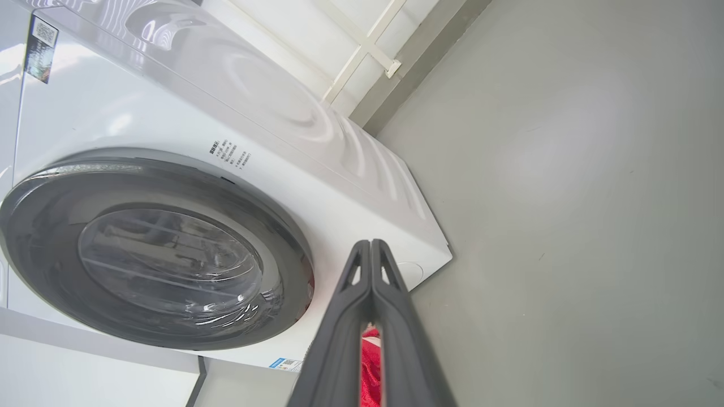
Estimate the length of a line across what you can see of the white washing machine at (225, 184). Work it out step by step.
Physical size ≈ 79.5 cm
Edges: (225, 27), (225, 359)
Apparent size = 359 - 27 = 332 px
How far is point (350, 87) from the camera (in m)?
1.323
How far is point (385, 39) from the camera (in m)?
1.241
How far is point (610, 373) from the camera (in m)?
0.339
